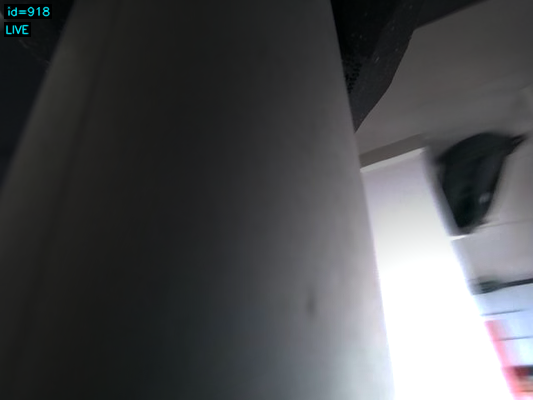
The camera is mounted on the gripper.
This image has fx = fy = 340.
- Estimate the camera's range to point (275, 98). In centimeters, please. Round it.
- 6 cm
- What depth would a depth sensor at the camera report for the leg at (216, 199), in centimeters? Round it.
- 5 cm
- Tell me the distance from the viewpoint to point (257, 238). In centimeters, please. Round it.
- 5 cm
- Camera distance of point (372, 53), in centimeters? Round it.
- 6 cm
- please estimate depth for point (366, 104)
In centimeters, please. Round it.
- 7 cm
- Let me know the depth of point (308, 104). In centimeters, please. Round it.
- 6 cm
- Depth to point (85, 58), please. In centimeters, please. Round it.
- 6 cm
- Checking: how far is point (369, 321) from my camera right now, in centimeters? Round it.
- 5 cm
